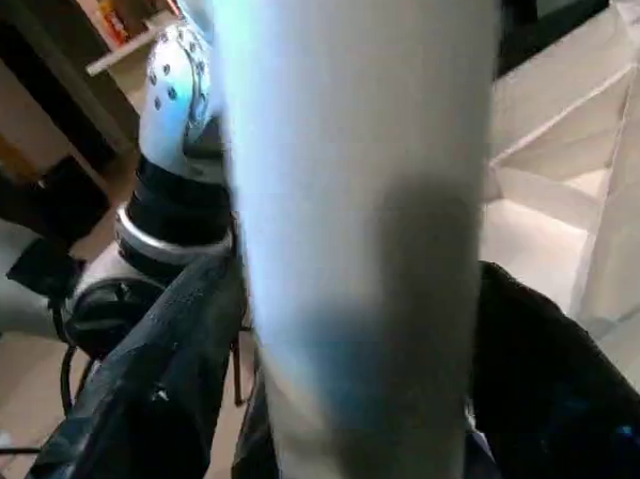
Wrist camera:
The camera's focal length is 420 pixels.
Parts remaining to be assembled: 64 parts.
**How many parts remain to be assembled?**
There are 64 parts remaining to be assembled.

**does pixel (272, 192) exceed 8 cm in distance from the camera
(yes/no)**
No.

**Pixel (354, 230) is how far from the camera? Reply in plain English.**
Looks like 6.1 cm.

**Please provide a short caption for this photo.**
Close-up view from a robotic gripper

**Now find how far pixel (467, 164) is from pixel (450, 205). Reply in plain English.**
They're about 0.6 cm apart.

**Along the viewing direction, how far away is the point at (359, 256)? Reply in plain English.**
6.2 cm.

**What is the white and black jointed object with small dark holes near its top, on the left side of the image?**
It appears to be part of a robotic arm.

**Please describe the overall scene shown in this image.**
A smooth, pale cylindrical object fills the centre of the view, with dark, glossy gripper parts on either side of it. Behind it on the left is part of a white and black robotic arm above a light floor, and on the right is a pale, box-like structure with angled panels.

